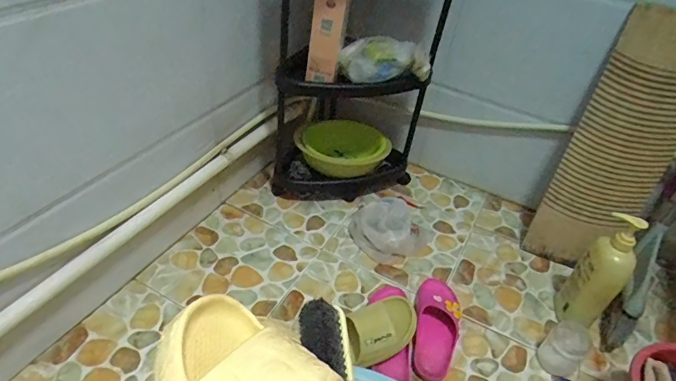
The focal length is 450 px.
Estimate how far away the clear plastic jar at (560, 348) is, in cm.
90.6
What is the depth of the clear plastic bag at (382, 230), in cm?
115.3
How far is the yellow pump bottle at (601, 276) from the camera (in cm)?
92.7
